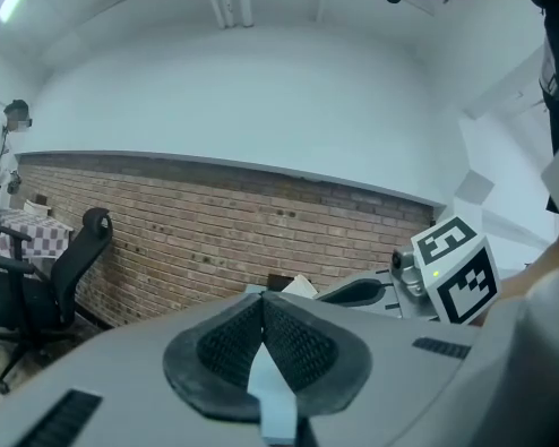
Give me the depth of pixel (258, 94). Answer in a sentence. The camera is separated from pixel (258, 94) by 89.3 centimeters.
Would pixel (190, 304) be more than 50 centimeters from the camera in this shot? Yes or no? Yes.
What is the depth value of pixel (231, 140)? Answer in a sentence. In camera coordinates, pixel (231, 140) has a depth of 86.9 centimeters.
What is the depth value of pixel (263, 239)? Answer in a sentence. Seen from the camera, pixel (263, 239) lies at a depth of 99.0 centimeters.
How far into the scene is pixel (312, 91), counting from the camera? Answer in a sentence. The camera sees pixel (312, 91) at a depth of 91.9 centimeters.
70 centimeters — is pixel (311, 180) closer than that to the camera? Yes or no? No.
